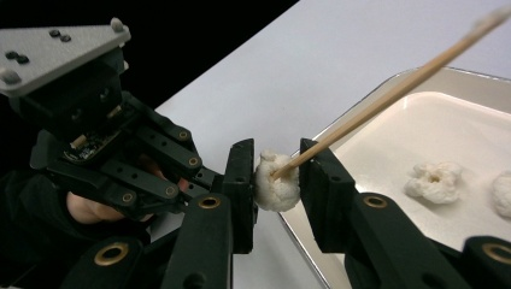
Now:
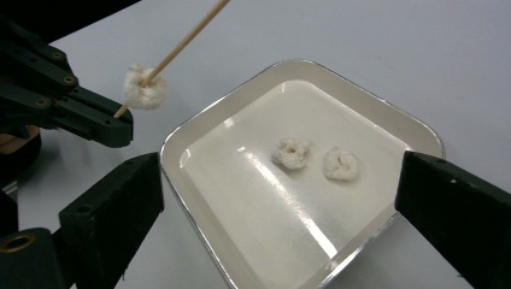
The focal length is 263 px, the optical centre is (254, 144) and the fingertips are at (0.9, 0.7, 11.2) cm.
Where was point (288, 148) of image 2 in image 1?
[429, 176]
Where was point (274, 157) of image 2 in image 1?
[409, 188]
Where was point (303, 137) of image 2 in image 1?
[448, 161]
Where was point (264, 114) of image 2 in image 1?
[384, 138]
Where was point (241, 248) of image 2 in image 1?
out of view
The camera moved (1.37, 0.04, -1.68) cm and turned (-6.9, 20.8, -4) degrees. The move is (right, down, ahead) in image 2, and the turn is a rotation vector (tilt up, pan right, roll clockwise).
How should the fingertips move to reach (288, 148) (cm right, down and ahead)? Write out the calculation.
Match in image 1: (429, 176)
Lens distortion: small
Corrected for the turn = (429, 176) rotated by (6.9, -20.8, 4) degrees = (312, 149)
Parallax in x = 312 − 288 = 24 px
Pixels from centre = 312 − 254 = 58 px
Depth = (focal length × move right − pixels from centre × move ahead) / parallax = (263 × 1.37 − 58 × (-1.68)) / 24 = (360.31 − (-97.44)) / 24 = 457.75 / 24 = 19.1 cm
Right of the camera = (x − centre x) × depth / focal length = (288 − 254) × 19.1 / 263 = 2.5 cm
Down from the camera = (y − centre y) × depth / focal length = (148 − 144) × 19.1 / 263 = 0.3 cm
Offset = (right, down, depth) − fingertips = (2.5, 0.3, 19.1) − (0.9, 0.7, 11.2) = (1.6, -0.4, 7.9) cm
If I closed now, would that point be between the fingertips? no
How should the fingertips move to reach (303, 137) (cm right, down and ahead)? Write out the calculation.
Match in image 1: (448, 161)
Lens distortion: small
Corrected for the turn = (448, 161) rotated by (6.9, -20.8, 4) degrees = (327, 137)
Parallax in x = 327 − 303 = 24 px
Pixels from centre = 327 − 254 = 73 px
Depth = (focal length × move right − pixels from centre × move ahead) / parallax = (263 × 1.37 − 73 × (-1.68)) / 24 = (360.31 − (-122.64)) / 24 = 482.95 / 24 = 20.1 cm
Right of the camera = (x − centre x) × depth / focal length = (303 − 254) × 20.1 / 263 = 3.7 cm
Down from the camera = (y − centre y) × depth / focal length = (137 − 144) × 20.1 / 263 = -0.5 cm
Offset = (right, down, depth) − fingertips = (3.7, -0.5, 20.1) − (0.9, 0.7, 11.2) = (2.8, -1.2, 8.9) cm
If I closed now, would that point be between the fingertips? no
